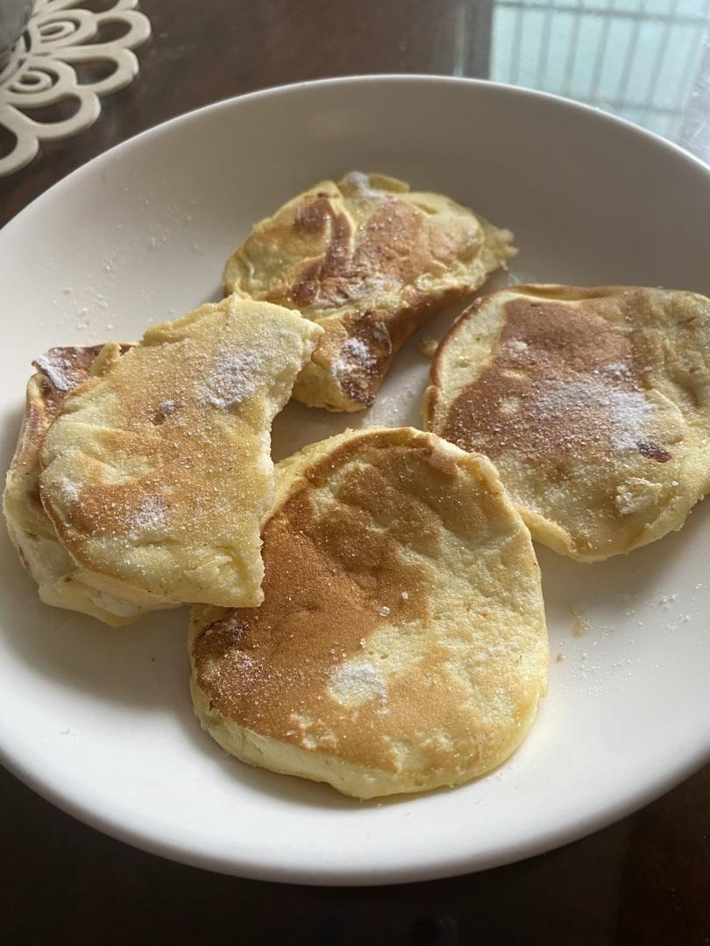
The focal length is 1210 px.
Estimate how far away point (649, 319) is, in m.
0.36
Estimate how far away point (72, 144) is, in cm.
44.2
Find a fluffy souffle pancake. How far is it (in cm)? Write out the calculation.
Pixel: (379, 624)
Opposite edges: (303, 777), (465, 453)
Size in pixels = √((465 − 303)² + (777 − 453)²) = 362 px
Actual size ≈ 9.3 cm
Depth = focal length × actual size ÷ size in pixels = 1210 × 9.3 ÷ 362 = 31.1 cm
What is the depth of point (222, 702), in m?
0.30
